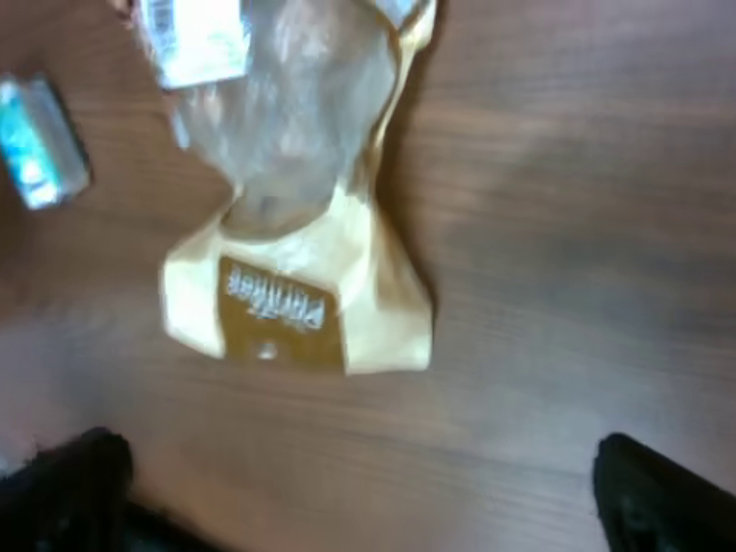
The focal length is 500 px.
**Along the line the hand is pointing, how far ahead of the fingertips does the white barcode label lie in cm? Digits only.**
15.3

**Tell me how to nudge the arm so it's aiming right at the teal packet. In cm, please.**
22.0 left, 2.8 up

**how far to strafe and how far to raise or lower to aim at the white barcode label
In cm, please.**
7.4 left, 7.8 up

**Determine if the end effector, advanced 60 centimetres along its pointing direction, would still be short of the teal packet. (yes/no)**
no

